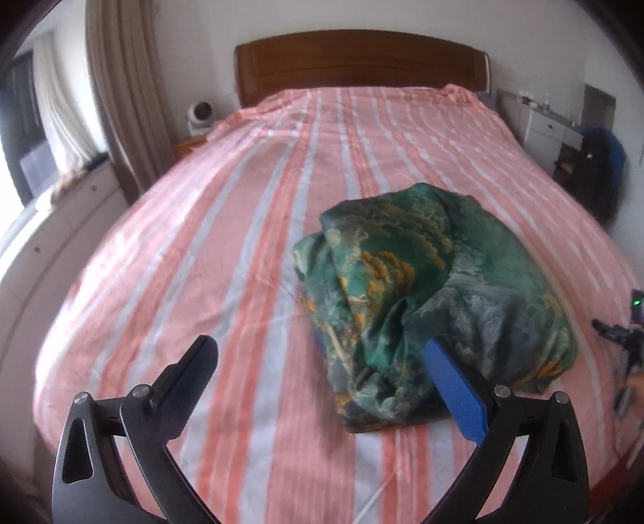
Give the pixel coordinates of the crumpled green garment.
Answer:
[435,298]

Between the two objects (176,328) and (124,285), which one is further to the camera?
(124,285)

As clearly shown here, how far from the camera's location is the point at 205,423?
230 mm

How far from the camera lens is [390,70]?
1.236 meters

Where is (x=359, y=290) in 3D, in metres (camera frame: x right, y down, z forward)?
(0.039, 0.021, 0.240)

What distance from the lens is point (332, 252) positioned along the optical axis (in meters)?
0.296

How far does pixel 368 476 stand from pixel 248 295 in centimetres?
29.2

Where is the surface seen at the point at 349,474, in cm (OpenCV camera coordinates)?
(3.0, 20.3, 18.3)

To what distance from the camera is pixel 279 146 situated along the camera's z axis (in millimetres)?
863

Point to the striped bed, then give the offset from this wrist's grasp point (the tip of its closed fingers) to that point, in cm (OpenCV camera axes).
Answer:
(242, 210), offset (-17.4, -16.7, 40.6)

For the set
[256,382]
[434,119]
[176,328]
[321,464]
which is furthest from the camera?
[434,119]

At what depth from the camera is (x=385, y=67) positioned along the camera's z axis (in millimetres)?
1231

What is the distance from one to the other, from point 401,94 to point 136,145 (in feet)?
6.221

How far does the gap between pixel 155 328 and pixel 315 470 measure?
0.309m

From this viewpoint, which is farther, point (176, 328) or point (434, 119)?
point (434, 119)

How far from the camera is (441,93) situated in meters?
1.221

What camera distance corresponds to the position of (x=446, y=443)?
189 mm

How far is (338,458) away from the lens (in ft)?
0.648

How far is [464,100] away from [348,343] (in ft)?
5.976
